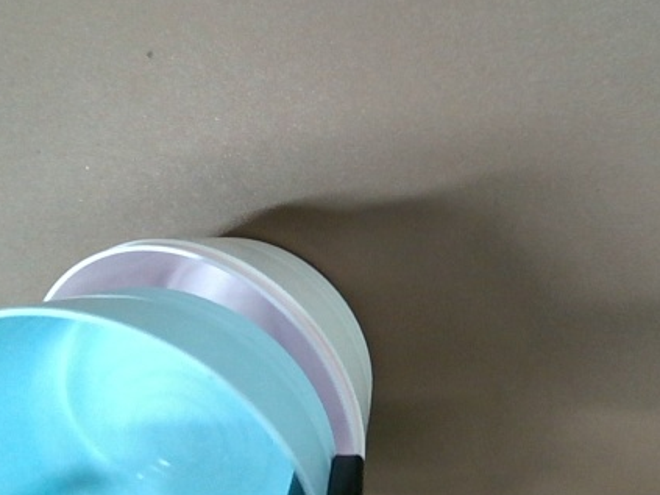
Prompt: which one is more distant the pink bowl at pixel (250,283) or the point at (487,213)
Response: The point at (487,213)

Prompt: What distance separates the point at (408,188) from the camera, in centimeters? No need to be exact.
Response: Approx. 20 centimeters

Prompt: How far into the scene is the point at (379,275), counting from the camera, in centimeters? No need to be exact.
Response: Approx. 21 centimeters

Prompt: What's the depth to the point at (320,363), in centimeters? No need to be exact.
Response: Approx. 15 centimeters

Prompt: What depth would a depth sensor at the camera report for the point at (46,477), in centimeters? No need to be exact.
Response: Approx. 16 centimeters

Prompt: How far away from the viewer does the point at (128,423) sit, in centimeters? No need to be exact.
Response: Approx. 17 centimeters

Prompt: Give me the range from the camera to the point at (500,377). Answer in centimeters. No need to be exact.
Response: Approx. 20 centimeters

